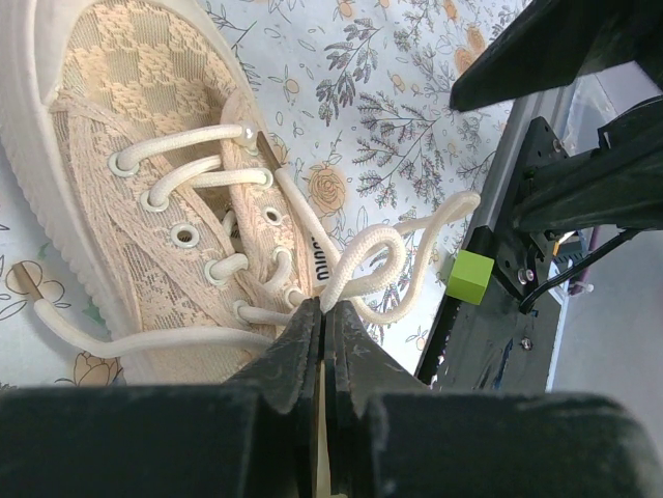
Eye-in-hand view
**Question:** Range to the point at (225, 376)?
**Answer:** 5 inches

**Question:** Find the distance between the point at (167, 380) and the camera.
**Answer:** 5 inches

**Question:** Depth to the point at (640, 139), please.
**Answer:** 5 inches

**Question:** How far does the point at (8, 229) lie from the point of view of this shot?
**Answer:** 7 inches

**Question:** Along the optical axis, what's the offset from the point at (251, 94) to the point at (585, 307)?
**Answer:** 10 inches

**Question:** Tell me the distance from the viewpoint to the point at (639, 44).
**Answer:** 6 inches

